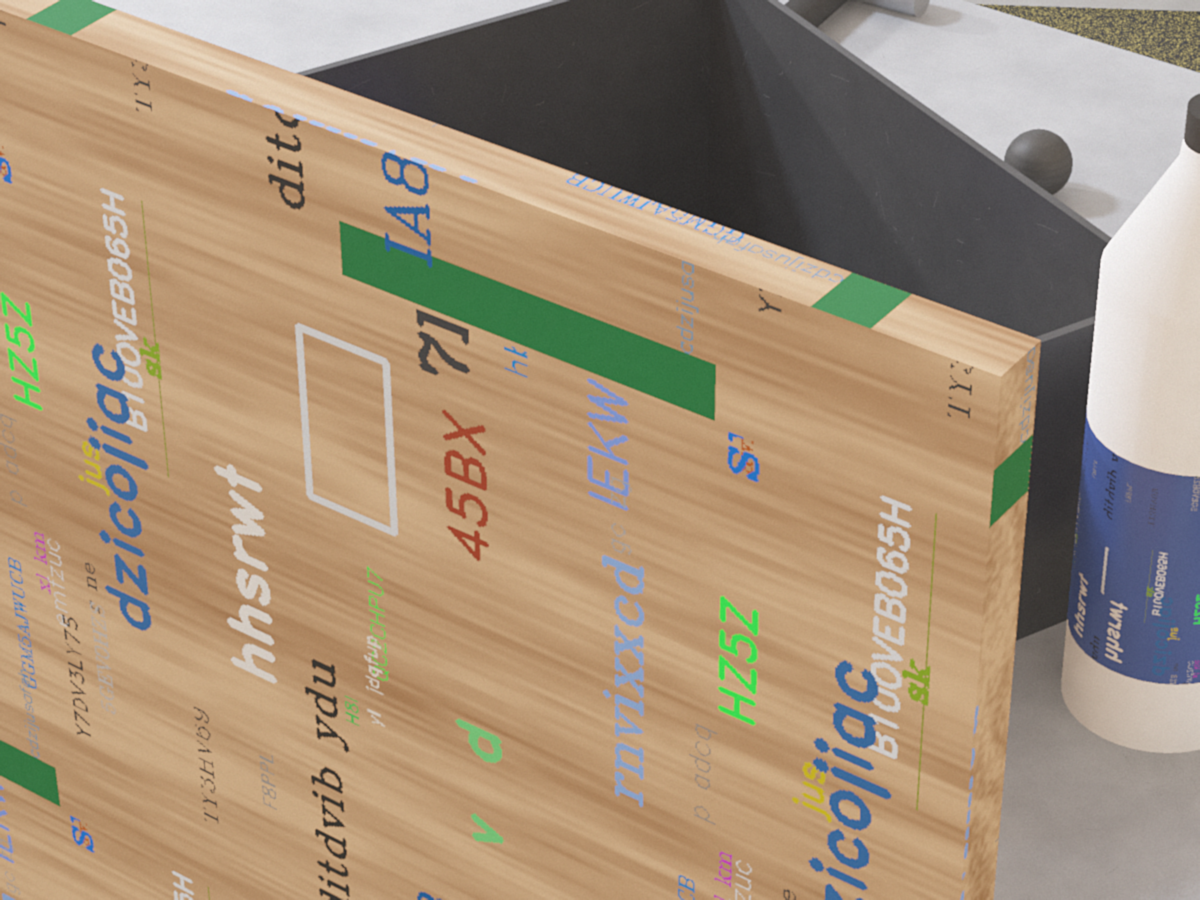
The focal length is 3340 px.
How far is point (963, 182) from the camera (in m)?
1.657
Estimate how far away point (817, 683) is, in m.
0.916
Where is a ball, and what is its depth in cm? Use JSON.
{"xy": [1041, 158], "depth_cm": 190.4}
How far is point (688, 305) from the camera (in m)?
0.876
